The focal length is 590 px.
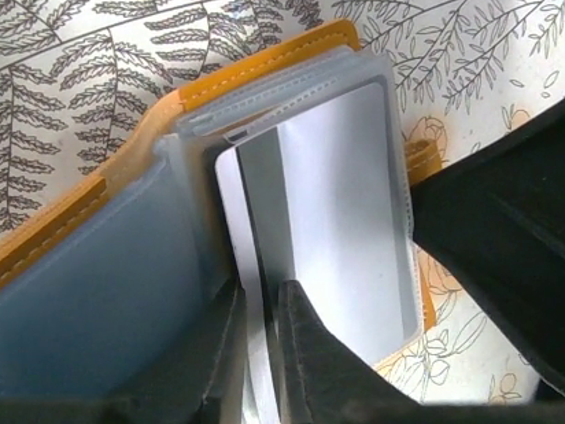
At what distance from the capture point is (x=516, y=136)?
13.6 centimetres

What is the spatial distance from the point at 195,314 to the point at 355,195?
5.3cm

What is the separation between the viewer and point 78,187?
0.448ft

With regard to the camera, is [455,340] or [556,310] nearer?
[556,310]

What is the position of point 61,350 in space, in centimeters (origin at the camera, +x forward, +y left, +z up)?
(10.0, 3.8, -2.4)

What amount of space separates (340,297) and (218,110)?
0.202 feet

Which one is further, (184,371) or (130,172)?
(130,172)

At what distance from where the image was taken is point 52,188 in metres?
0.14

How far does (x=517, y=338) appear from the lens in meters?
0.13

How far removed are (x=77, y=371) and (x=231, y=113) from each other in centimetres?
6.2

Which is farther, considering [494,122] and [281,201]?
[494,122]

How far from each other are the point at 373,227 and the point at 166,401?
0.10 metres

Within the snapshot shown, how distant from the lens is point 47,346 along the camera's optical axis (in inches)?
3.86

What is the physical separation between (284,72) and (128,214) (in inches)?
2.30

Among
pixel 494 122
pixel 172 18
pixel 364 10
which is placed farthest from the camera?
pixel 494 122

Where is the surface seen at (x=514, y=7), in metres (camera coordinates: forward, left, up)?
(0.202, -0.079, 0.070)

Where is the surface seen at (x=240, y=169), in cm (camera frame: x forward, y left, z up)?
(12.7, 0.9, 0.9)

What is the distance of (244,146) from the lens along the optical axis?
12.7 cm

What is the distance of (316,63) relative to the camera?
14.8cm

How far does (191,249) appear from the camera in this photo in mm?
127

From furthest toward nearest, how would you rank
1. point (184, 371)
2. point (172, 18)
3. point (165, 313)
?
point (172, 18)
point (165, 313)
point (184, 371)

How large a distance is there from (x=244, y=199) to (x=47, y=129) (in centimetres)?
4.9

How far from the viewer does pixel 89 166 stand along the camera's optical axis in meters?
0.14
